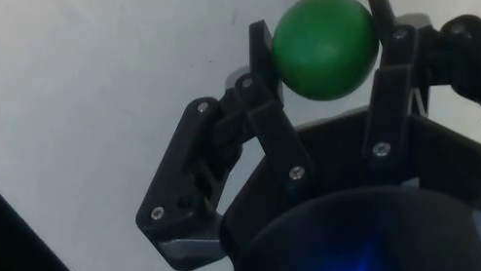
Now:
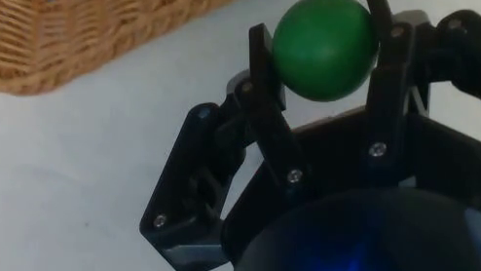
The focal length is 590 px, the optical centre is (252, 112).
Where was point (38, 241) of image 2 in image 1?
out of view
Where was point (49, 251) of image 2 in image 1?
out of view
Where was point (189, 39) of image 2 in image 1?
out of view
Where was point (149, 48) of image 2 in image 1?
out of view
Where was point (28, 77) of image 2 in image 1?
out of view
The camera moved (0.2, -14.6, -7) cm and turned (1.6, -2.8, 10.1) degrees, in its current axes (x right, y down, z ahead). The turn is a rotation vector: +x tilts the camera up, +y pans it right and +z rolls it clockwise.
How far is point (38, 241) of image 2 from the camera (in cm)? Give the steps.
Match in image 1: out of view, so can't triangulate
Depth ≈ 53.0 cm
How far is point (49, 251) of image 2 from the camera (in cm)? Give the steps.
Match in image 1: out of view, so can't triangulate
Depth ≈ 53.9 cm
